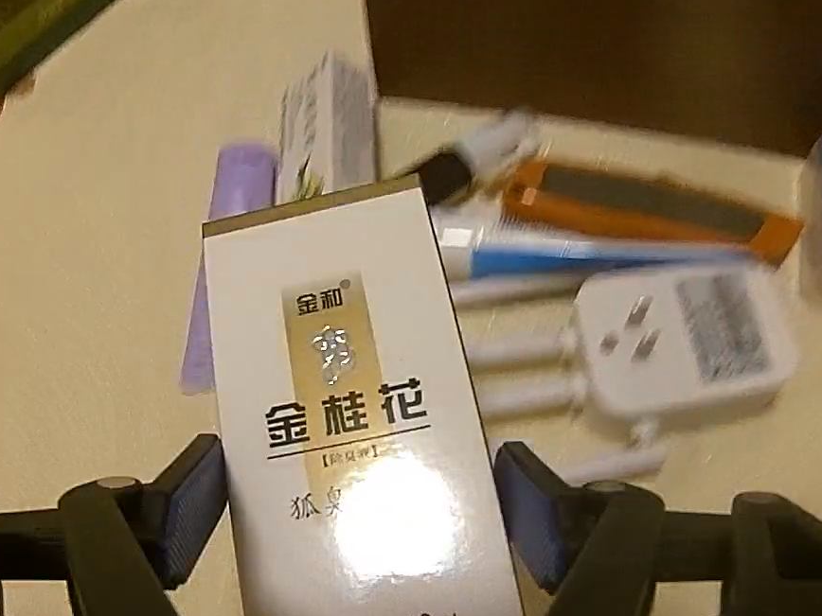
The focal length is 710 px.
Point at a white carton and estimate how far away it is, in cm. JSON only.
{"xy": [364, 501], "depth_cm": 13.5}
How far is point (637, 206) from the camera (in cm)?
29.7
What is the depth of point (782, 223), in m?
0.291
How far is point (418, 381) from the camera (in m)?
0.145
